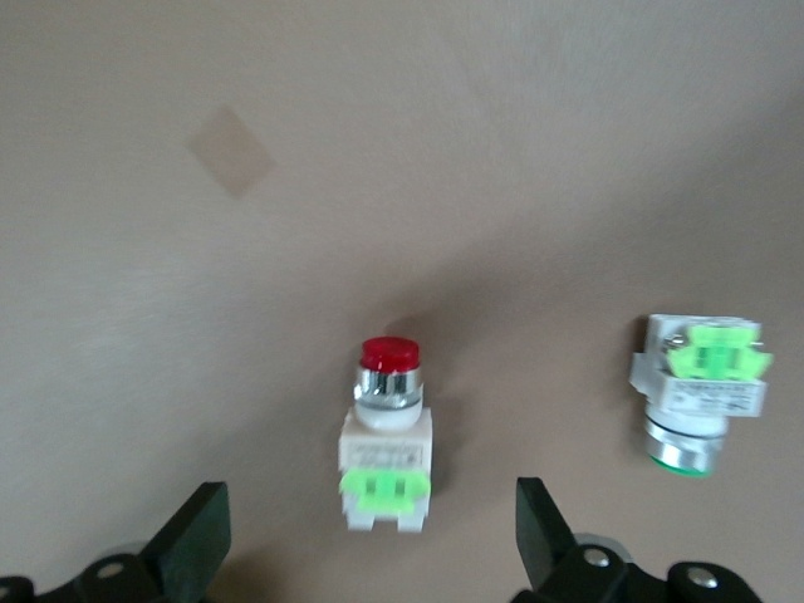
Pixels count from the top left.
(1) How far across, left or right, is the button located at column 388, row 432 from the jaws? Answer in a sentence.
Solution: To line the gripper up with the button located at column 388, row 432, it needs to move 3 mm to the right.
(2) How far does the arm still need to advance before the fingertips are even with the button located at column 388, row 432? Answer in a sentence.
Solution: Measured along the approach axis, the fingertips are short of the button located at column 388, row 432 by 31 mm.
